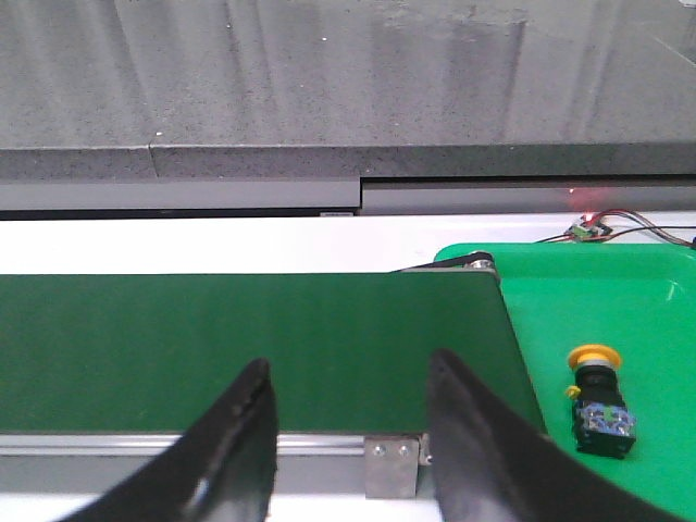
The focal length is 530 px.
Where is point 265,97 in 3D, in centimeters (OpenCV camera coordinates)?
(-9.6, -18.4, 65.5)

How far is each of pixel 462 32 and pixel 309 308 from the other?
622 millimetres

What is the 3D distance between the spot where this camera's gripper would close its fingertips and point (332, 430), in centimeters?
22.2

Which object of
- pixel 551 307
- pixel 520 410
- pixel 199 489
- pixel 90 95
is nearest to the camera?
pixel 199 489

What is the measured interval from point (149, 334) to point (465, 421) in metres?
0.345

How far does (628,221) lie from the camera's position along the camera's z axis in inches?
23.51

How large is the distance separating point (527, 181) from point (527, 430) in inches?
22.76

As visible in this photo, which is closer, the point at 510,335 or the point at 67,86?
the point at 510,335

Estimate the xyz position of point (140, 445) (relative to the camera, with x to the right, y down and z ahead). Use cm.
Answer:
(-12.5, 12.1, 33.1)

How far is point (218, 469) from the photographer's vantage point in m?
0.073

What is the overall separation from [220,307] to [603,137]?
423 millimetres

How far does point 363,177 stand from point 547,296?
229mm

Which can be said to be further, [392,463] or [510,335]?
[510,335]

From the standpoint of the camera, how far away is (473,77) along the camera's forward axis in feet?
2.284

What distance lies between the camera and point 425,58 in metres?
0.757

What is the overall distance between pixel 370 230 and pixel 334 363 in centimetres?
25.6

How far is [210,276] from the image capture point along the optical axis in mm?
434

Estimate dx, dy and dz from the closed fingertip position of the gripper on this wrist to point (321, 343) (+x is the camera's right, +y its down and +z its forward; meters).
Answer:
(-0.019, 0.035, 0.262)

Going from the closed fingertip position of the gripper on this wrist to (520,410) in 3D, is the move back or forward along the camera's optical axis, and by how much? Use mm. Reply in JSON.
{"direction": "forward", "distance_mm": 215}

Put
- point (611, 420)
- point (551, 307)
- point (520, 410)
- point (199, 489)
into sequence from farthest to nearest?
point (551, 307)
point (611, 420)
point (520, 410)
point (199, 489)

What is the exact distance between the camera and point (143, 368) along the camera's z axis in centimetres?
36.4

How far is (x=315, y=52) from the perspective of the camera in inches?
30.59

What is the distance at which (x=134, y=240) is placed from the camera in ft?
1.935

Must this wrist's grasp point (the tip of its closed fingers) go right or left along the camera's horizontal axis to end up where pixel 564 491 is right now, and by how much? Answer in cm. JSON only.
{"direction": "right", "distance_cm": 2.4}

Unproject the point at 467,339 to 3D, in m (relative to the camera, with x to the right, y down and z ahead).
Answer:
(0.087, 0.065, 0.379)

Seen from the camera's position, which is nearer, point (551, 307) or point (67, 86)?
point (551, 307)

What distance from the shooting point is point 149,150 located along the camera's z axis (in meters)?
0.556
